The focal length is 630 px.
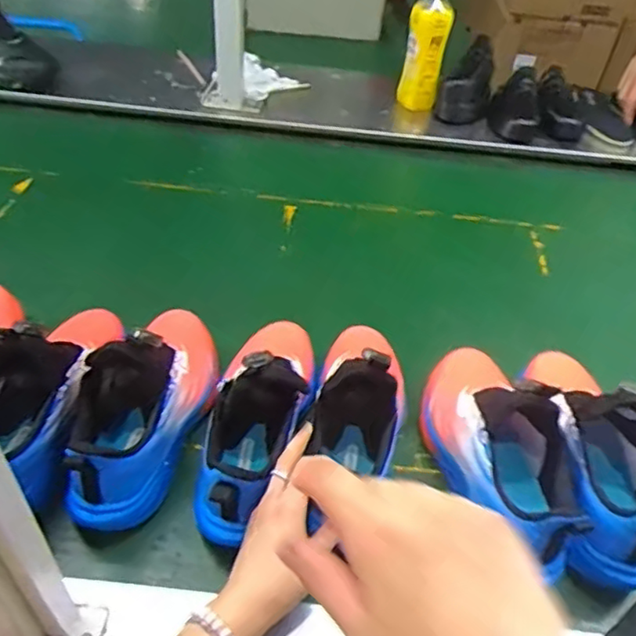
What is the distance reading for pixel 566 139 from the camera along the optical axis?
116.1 centimetres

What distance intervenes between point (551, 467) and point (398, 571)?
383 mm

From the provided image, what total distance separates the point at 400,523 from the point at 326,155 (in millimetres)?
986

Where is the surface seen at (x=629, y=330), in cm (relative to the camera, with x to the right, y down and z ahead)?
(45.2, 1.8, 90.8)

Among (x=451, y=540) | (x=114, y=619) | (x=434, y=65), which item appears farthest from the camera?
(x=434, y=65)

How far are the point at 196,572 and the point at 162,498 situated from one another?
7.5 centimetres

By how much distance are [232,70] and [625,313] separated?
0.751 meters

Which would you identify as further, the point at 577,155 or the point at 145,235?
the point at 577,155

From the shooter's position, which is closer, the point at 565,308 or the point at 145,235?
the point at 565,308

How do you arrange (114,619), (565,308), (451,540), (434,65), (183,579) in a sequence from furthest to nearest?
(434,65)
(565,308)
(183,579)
(114,619)
(451,540)

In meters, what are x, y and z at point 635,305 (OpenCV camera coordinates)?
(0.467, -0.019, 0.920)

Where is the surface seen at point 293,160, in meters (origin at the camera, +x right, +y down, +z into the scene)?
(-0.044, -0.277, 1.104)

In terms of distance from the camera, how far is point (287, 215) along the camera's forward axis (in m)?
0.916

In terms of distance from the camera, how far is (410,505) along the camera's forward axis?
235 mm

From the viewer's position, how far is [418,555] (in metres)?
0.216

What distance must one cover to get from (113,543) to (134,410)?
0.407 feet

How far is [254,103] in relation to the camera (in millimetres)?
1121

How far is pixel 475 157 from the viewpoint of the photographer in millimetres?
1221

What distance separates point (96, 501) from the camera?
0.530 m

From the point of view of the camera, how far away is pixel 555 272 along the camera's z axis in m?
0.896

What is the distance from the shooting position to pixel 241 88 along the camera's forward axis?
1106 millimetres

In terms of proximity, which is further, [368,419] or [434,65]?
[434,65]

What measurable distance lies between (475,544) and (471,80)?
1.063m
